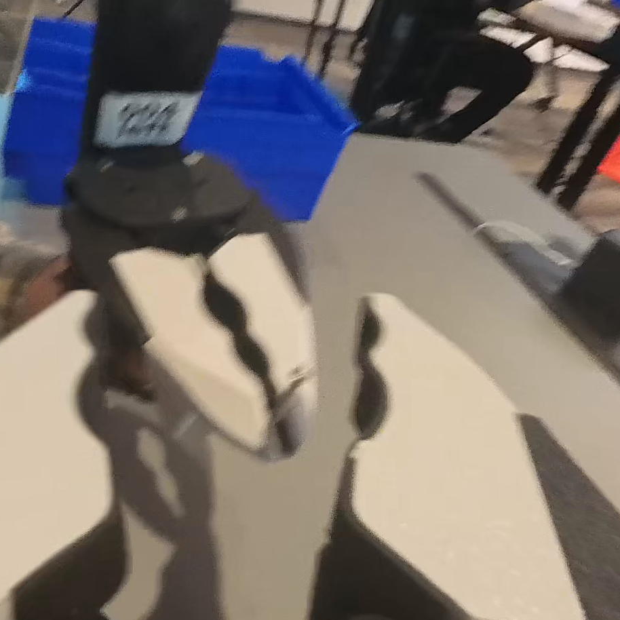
The Euclidean distance from the screw at x=298, y=379 to pixel x=256, y=28 measures 505.2 centimeters.
The estimated depth of pixel x=76, y=120 from the camera is 40.8 centimeters.
The depth of the screw at x=298, y=379 is 17.9 centimeters.
Pixel x=47, y=338 appears at a camera distance of 9.9 centimeters.
Going straight from pixel x=76, y=120 to pixel x=353, y=311 covers 26.5 centimeters.
